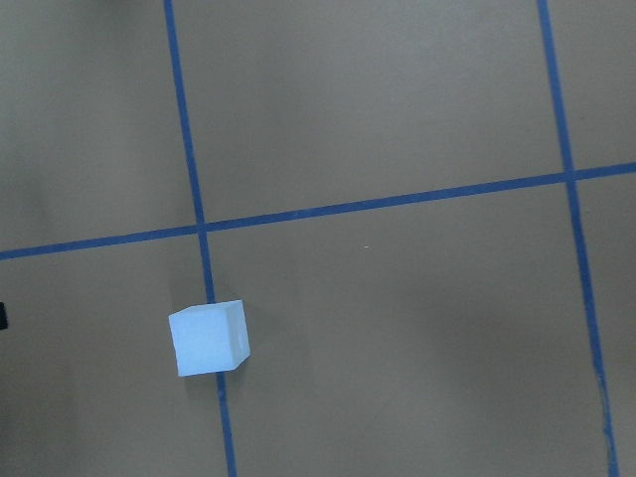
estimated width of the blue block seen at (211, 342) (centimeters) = 7.6
